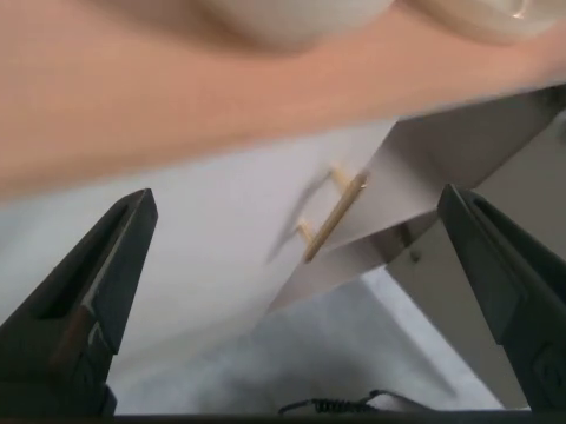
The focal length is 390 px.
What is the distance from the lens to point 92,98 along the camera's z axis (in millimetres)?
179

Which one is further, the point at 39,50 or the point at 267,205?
the point at 267,205

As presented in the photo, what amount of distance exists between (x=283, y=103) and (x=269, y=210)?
146 mm

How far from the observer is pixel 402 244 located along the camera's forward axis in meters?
0.910

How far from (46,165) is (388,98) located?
19.2 centimetres

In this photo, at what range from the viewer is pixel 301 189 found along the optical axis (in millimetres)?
337

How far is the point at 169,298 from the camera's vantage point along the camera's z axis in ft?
1.389

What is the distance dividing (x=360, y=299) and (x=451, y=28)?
0.795 metres

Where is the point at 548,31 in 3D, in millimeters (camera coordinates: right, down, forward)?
(234, -160, 343)

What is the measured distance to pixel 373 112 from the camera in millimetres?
241

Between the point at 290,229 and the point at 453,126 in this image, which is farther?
the point at 453,126

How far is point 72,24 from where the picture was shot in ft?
0.643

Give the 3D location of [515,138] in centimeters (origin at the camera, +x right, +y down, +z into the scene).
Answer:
(37.8, -11.9, 63.0)

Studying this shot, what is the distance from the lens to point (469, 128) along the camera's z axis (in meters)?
0.689

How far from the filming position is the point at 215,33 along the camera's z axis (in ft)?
0.726

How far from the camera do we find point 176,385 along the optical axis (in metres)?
0.773

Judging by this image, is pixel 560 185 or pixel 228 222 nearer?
pixel 228 222

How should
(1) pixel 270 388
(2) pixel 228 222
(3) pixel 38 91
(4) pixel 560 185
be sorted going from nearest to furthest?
(3) pixel 38 91 → (2) pixel 228 222 → (4) pixel 560 185 → (1) pixel 270 388

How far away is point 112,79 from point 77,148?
0.042 metres

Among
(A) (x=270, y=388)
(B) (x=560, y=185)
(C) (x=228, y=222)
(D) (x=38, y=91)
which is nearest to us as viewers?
(D) (x=38, y=91)

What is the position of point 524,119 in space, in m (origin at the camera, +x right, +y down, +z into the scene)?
(0.379, -0.145, 0.610)

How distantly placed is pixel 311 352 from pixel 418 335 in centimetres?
29.8

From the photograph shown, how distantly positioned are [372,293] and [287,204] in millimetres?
733
